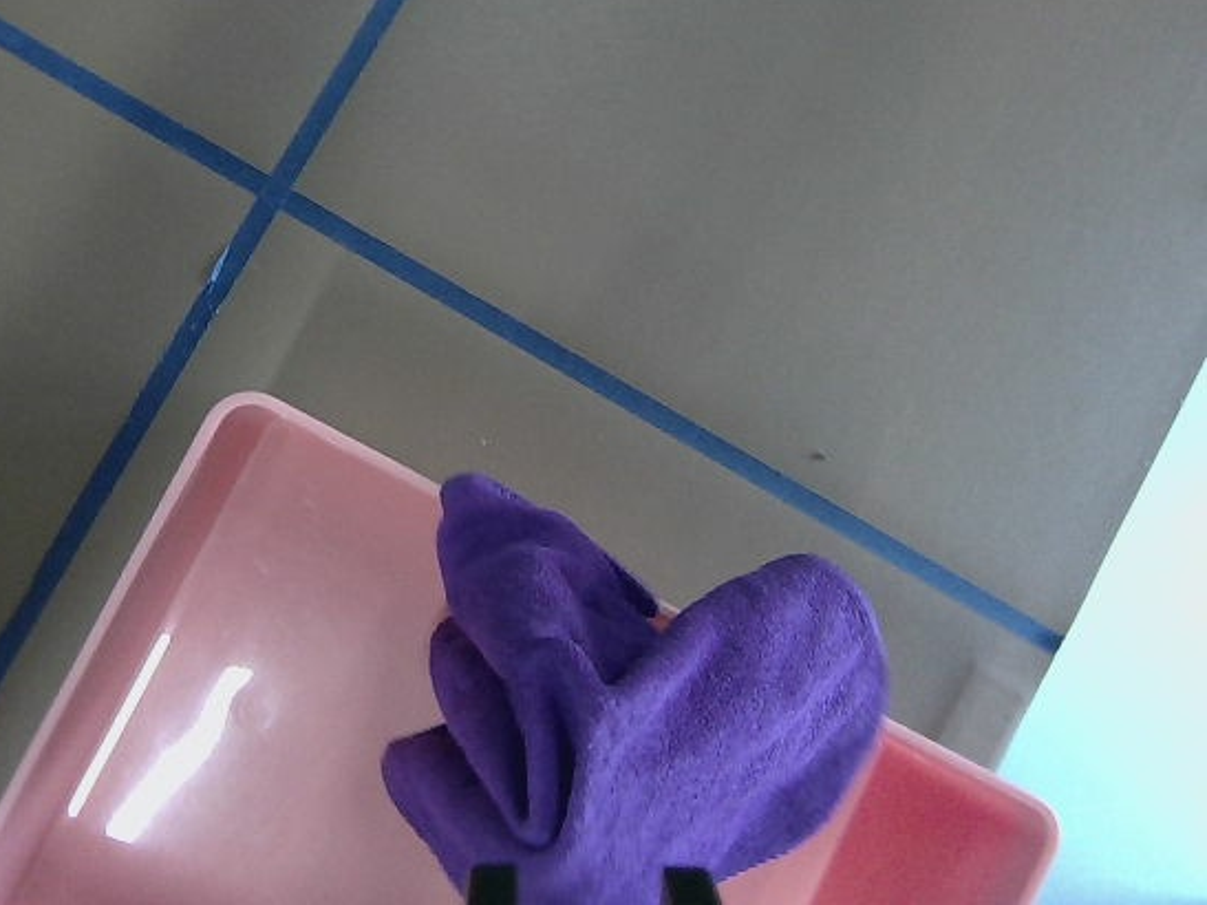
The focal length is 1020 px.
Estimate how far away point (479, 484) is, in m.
0.283
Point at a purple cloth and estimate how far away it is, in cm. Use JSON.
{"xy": [612, 749], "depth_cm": 22.2}
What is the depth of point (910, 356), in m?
0.452
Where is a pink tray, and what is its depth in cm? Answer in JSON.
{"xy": [199, 771], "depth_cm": 40.8}
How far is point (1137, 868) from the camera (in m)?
0.463
